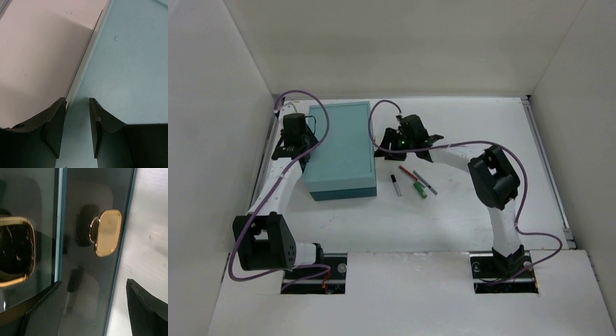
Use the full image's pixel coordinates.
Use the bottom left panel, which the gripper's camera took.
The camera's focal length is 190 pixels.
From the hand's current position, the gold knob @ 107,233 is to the right.
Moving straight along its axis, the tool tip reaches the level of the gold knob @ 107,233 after 4.2 cm.
